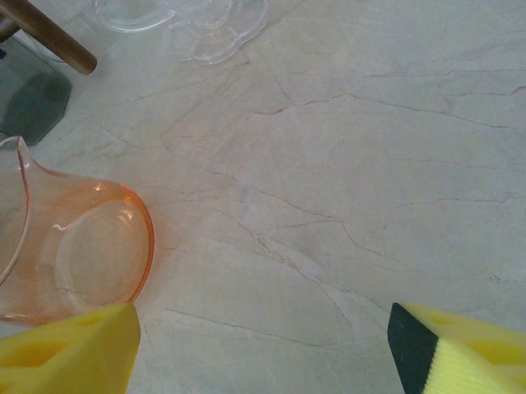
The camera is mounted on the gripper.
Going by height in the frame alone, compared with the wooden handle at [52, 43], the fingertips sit lower.
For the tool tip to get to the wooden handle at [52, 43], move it 16.6 cm to the left, 7.1 cm up and 21.3 cm forward.
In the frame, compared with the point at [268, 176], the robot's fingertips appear lower.
